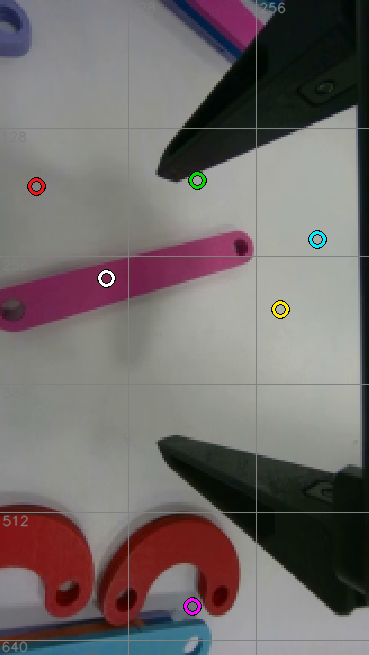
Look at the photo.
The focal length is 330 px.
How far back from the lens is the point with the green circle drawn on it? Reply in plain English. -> It's roughly 172 mm from the lens.
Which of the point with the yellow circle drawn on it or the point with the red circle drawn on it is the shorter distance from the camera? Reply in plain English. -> It's the point with the red circle drawn on it.
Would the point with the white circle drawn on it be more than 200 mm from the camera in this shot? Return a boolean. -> False
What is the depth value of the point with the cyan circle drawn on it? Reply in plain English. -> It's about 205 mm away.
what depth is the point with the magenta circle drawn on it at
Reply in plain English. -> Somewhere near 168 mm.
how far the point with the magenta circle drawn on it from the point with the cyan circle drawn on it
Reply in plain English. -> Roughly 217 mm.
